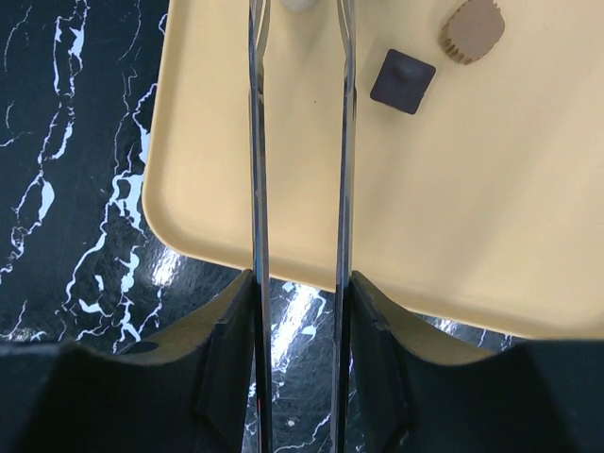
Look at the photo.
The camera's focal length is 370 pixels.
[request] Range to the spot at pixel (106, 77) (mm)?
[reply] Looks like 223 mm.
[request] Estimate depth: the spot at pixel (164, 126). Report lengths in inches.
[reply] It's about 8.6 in away.
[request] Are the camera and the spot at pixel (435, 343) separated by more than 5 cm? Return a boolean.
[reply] True
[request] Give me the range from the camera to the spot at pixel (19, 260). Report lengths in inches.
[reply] That's 9.9 in.
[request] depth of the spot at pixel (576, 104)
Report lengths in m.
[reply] I'd say 0.208 m.
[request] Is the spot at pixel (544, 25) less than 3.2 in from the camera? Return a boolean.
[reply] False
